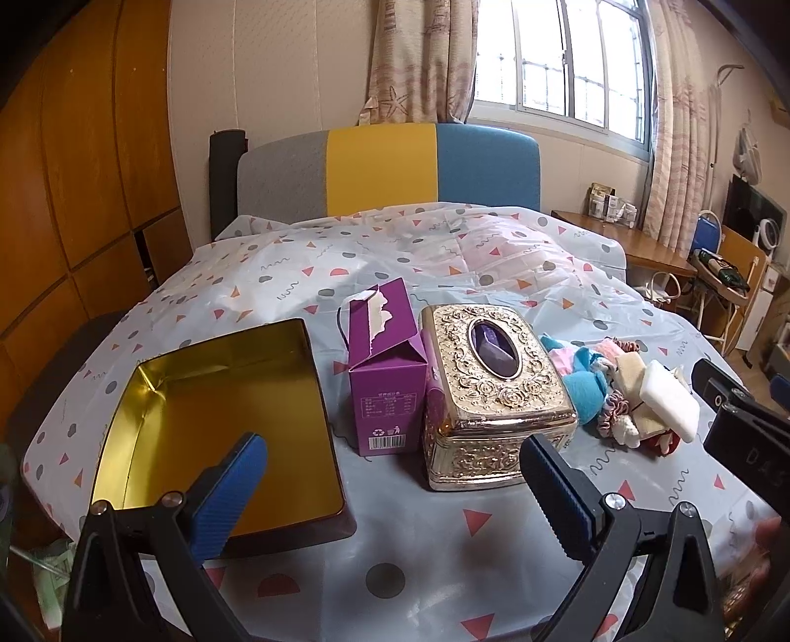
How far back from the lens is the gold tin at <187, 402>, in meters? 0.339 m
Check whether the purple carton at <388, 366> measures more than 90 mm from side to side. no
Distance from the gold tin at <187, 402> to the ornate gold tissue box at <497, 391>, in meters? 0.380 m
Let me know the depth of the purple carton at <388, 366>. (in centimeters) 21.8 cm
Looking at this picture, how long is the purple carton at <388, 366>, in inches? 6.2 in
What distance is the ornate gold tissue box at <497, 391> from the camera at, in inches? 8.5 in
